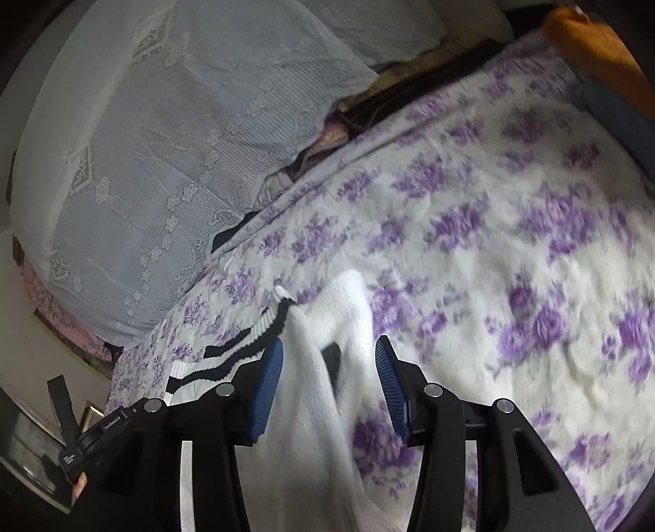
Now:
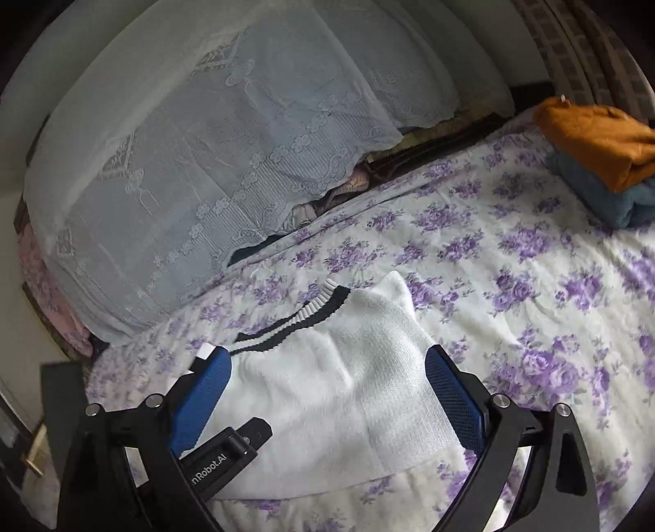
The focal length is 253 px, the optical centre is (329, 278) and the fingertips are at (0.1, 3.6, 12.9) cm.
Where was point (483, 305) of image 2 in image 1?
[482, 347]
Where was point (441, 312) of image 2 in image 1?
[416, 351]
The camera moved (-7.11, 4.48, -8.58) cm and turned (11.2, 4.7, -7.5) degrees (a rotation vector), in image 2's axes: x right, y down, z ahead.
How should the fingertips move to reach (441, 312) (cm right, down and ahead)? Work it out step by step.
In image 1: (416, 351)
Lens distortion: small
Without the rotation = (416, 351) rotated by (-11.2, -4.7, 7.5) degrees = (386, 416)
Disparity in y = 416 - 312 = 104 px
Pixels from centre = 416 - 278 = 138 px
Depth = (focal length * move down - pixels from centre * move ahead) / disparity = (253 * 4.48 - 138 * (-8.58)) / 104 = (1133.44 - (-1184.04)) / 104 = 2317.48 / 104 = 22.3 cm
Right of the camera ≈ 10.7 cm
Down from the camera ≈ 3.2 cm
From the fingertips = (right, down, depth) - fingertips = (10.7, 3.2, 22.3) - (0.1, 3.6, 12.9) = (10.6, -0.4, 9.4) cm
Is that point where the fingertips would close? no
